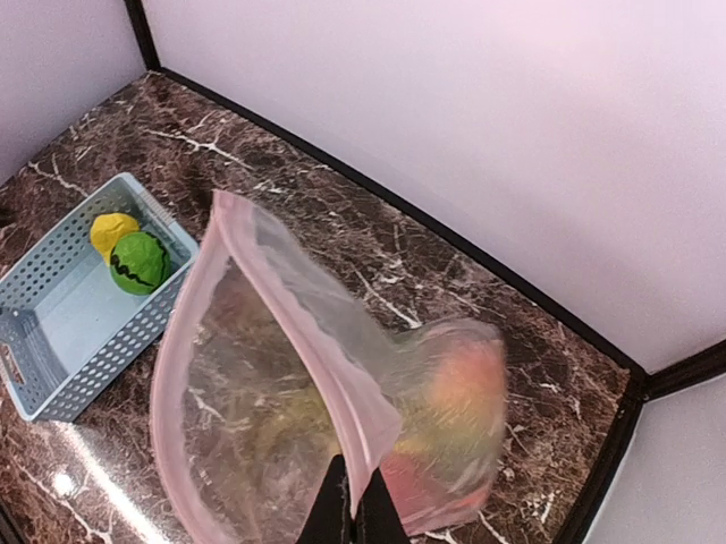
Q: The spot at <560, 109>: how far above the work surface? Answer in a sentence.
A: Relative to the work surface, the height of the spot at <560, 109> is 9.6 inches.
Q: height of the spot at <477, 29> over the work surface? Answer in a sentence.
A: The spot at <477, 29> is 11.1 inches above the work surface.
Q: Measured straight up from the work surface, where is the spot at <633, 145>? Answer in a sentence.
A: Relative to the work surface, the height of the spot at <633, 145> is 10.0 inches.
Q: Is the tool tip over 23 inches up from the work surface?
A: No.
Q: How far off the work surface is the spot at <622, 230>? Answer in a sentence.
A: The spot at <622, 230> is 6.3 inches above the work surface.
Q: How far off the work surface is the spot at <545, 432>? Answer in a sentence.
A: Relative to the work surface, the height of the spot at <545, 432> is 0.0 inches.
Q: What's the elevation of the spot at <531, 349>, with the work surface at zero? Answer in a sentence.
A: The spot at <531, 349> is 0.0 inches above the work surface.
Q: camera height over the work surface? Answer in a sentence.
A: The lens's height over the work surface is 17.4 inches.
